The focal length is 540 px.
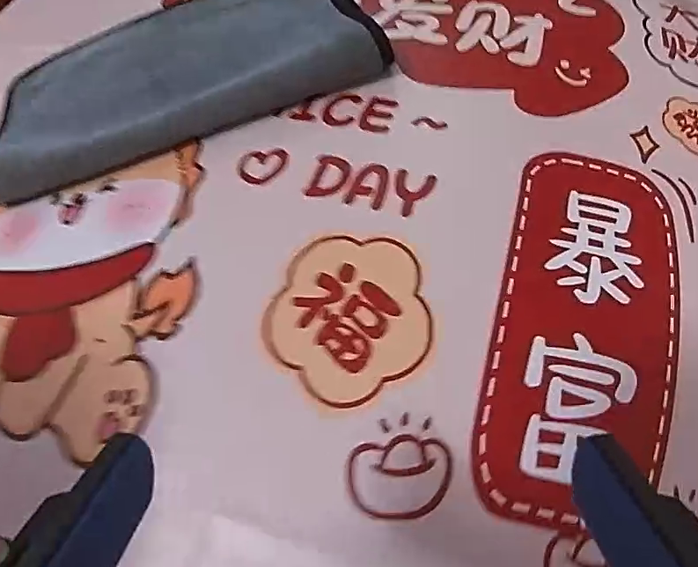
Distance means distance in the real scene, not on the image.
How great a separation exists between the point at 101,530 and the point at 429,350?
186 mm

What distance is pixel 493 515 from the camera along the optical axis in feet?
0.689

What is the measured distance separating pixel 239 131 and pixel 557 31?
0.840 feet

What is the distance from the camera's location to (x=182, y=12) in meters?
0.416

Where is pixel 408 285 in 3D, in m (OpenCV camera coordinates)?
(0.030, 0.001, 0.269)

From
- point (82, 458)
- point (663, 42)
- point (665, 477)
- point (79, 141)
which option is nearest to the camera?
point (665, 477)

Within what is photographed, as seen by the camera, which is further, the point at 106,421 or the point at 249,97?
the point at 249,97

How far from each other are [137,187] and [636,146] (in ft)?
1.054

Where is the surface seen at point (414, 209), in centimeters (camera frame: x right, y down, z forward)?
(3.6, -4.1, 29.2)

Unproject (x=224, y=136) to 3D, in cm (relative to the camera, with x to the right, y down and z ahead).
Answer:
(-8.2, -9.6, 33.6)

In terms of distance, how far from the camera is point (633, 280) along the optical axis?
25.6cm

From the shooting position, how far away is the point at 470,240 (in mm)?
279

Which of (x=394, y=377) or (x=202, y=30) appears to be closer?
(x=394, y=377)

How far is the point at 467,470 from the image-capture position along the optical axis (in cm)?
22.1

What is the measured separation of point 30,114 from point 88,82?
0.055 meters

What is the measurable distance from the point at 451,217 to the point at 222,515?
19.2 cm

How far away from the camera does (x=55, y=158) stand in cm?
32.1

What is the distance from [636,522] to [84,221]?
1.096 ft

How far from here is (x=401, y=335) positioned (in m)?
0.257

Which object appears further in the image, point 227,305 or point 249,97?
point 249,97

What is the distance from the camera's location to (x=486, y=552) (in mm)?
202

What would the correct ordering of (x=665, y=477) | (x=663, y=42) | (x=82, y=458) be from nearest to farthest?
(x=665, y=477), (x=82, y=458), (x=663, y=42)

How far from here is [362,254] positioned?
0.281 metres
